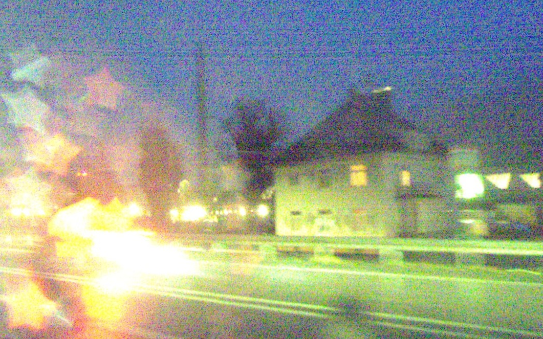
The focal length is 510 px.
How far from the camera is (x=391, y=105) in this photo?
5175 centimetres

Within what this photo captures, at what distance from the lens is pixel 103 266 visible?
1405 cm

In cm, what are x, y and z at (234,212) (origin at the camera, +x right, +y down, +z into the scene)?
(-451, 520, 6241)

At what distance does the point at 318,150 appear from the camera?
4612 centimetres

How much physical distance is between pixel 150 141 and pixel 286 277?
6042cm

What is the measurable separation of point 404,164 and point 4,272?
34.9 m

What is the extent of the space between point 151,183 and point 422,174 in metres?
37.6

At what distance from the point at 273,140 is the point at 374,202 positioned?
1250 inches

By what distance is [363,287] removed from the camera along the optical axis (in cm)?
987

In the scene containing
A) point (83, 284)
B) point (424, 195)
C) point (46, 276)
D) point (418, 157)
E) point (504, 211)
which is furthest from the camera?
point (504, 211)

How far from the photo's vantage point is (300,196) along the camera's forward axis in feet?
153

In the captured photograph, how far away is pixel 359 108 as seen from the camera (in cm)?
4735

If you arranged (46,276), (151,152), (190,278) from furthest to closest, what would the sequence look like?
(151,152)
(46,276)
(190,278)

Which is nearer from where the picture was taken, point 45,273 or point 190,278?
point 190,278

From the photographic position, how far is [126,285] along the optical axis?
10.7 metres

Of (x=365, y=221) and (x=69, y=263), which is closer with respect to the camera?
(x=69, y=263)

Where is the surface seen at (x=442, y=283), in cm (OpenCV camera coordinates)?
(352, 228, 1042)

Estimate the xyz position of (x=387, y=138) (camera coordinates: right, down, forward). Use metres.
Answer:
(9.82, -2.49, 43.54)

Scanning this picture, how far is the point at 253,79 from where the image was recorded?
1.99 meters

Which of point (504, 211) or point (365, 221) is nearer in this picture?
point (365, 221)

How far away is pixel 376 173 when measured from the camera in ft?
135

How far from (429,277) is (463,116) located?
3.85 metres

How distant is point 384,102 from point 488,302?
4183cm
